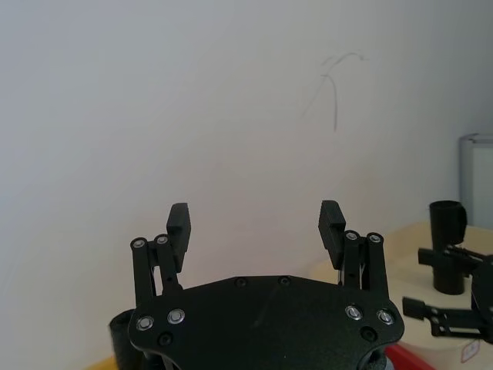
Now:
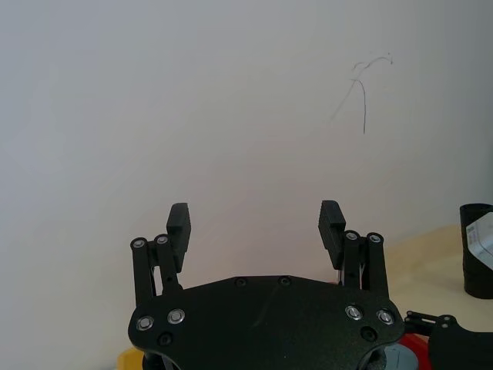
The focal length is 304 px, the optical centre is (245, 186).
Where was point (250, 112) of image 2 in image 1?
[217, 107]
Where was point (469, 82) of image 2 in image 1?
[434, 81]
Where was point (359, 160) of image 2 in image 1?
[330, 158]
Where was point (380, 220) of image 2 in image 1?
[352, 219]
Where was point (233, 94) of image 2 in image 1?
[199, 87]
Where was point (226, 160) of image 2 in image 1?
[192, 158]
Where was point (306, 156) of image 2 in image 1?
[276, 153]
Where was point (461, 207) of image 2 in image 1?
[431, 205]
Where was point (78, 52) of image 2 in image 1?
[16, 33]
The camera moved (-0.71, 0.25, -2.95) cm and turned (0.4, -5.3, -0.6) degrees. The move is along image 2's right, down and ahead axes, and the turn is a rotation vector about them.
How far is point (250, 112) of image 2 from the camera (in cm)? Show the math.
Match in image 1: (217, 107)
Lens distortion: small
With the camera's turn undone = (217, 107) rotated by (-0.4, 5.3, 0.6) degrees = (246, 109)
Disparity in x = 246 − 250 = -4 px, too small to triangulate
Estimated depth ≈ 51.9 cm
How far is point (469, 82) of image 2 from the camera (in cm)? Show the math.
Match in image 1: (434, 81)
Lens distortion: small
With the camera's turn undone = (434, 81) rotated by (-0.4, 5.3, 0.6) degrees = (476, 79)
Disparity in x = 476 − 469 = 7 px, too small to triangulate
Estimated depth ≈ 70.2 cm
